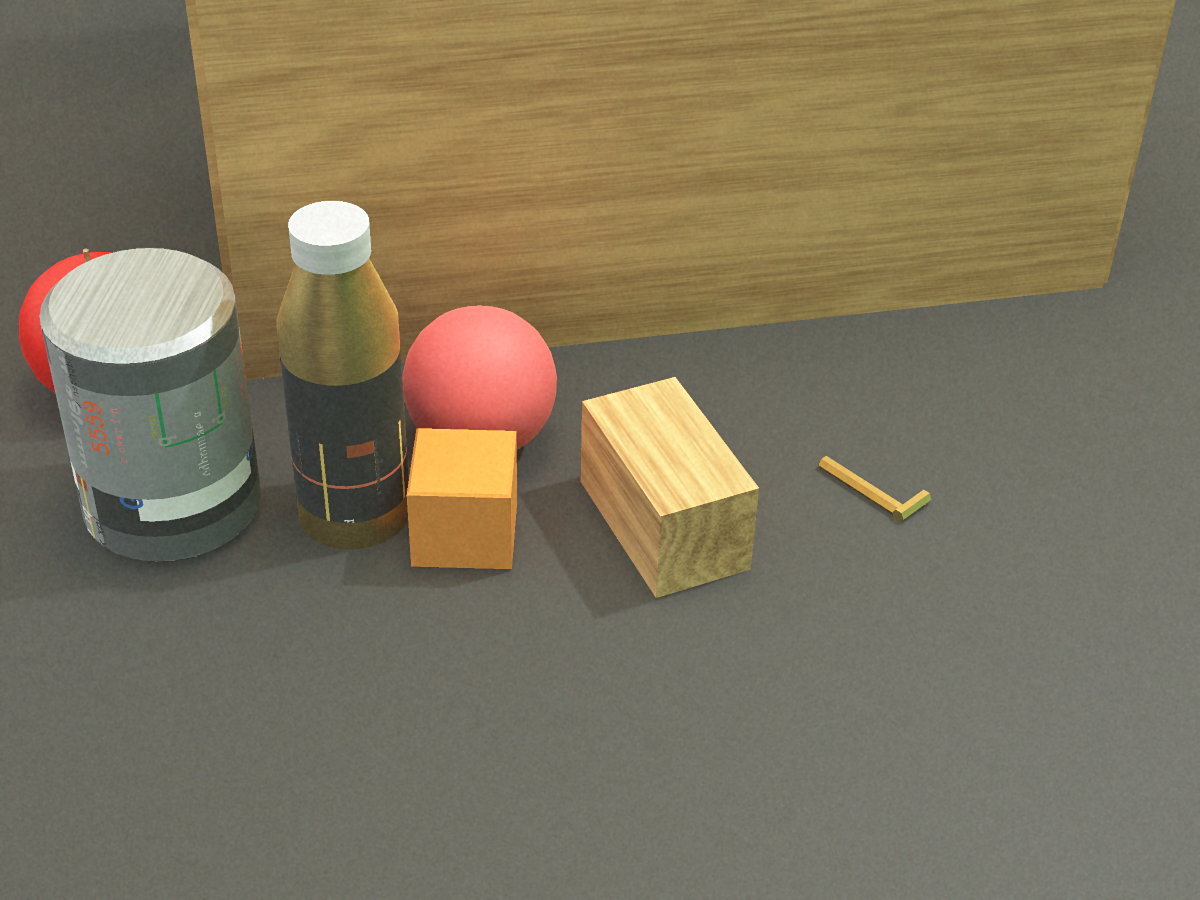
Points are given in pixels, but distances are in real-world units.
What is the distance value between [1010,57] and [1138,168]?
217mm

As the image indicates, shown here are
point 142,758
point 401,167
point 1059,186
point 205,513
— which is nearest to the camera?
point 142,758

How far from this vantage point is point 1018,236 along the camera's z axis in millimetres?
888

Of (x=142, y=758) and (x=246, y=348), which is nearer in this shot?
(x=142, y=758)

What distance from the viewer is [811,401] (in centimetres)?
84.7

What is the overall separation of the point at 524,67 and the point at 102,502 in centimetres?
25.0

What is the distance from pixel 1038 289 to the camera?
0.912 m

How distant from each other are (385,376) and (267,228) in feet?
0.400

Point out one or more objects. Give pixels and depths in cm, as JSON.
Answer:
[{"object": "ball", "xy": [480, 374], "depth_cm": 76.5}, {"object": "hex key", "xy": [874, 492], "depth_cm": 79.2}]

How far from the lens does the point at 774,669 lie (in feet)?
2.361

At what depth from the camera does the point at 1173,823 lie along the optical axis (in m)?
0.666

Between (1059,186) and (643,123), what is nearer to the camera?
(643,123)

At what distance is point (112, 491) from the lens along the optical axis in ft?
2.398

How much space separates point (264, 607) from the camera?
740 millimetres

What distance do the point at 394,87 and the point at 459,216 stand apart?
7.1cm

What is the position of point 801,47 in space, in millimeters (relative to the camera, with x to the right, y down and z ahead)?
(87, -174, 796)

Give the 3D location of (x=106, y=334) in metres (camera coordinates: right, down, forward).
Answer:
(-0.185, -0.043, 0.693)

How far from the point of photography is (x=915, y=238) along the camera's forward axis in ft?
2.874
